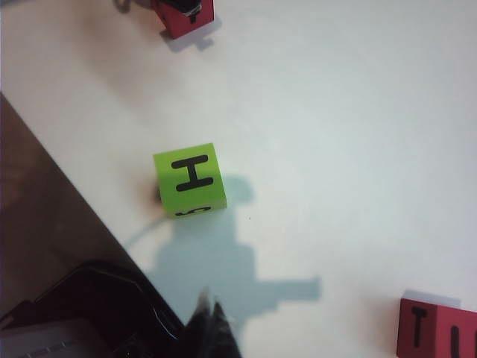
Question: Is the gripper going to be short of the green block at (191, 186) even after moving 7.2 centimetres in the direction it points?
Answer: Yes

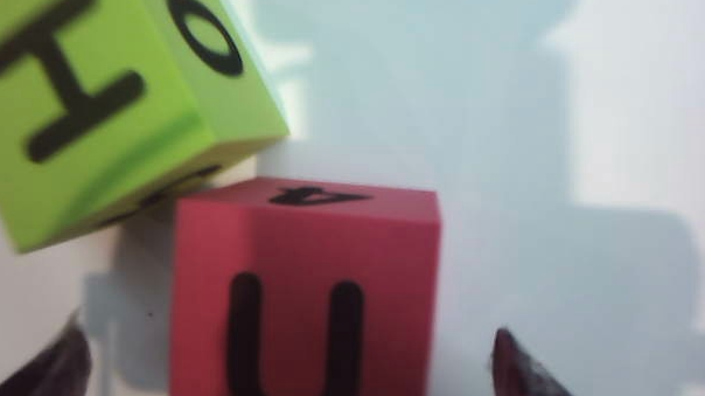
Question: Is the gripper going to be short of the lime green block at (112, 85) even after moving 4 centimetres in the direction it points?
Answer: No

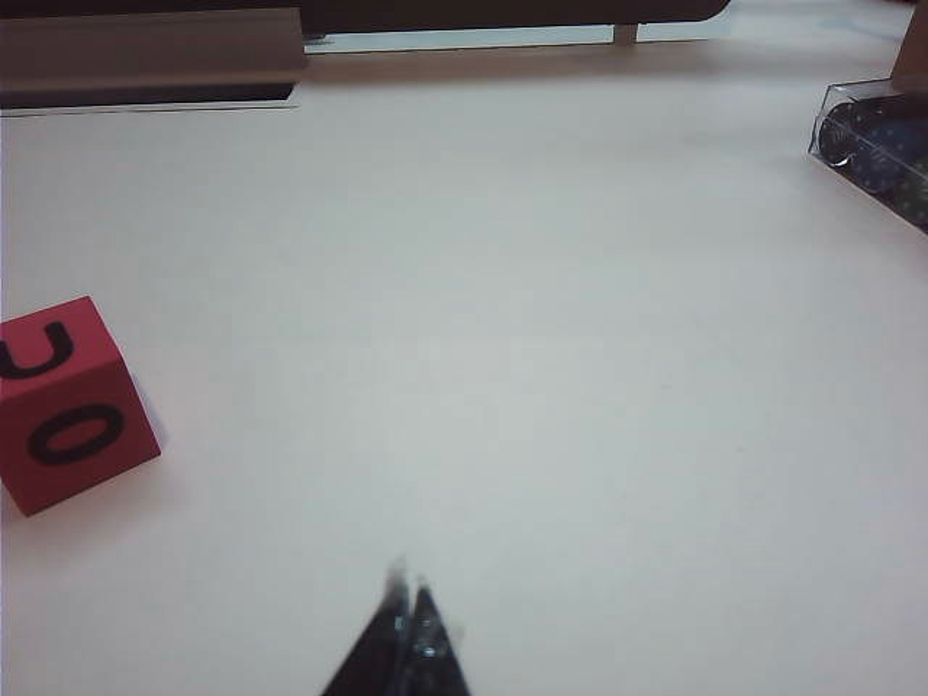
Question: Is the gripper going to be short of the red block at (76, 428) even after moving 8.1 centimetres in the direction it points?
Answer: Yes

